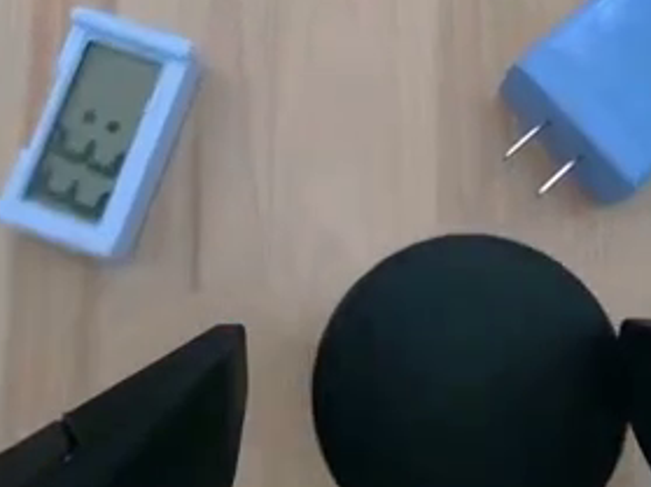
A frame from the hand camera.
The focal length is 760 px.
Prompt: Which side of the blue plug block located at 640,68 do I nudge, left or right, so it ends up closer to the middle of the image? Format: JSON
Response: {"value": "right"}

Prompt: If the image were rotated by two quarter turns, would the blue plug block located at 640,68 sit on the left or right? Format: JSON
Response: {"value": "left"}

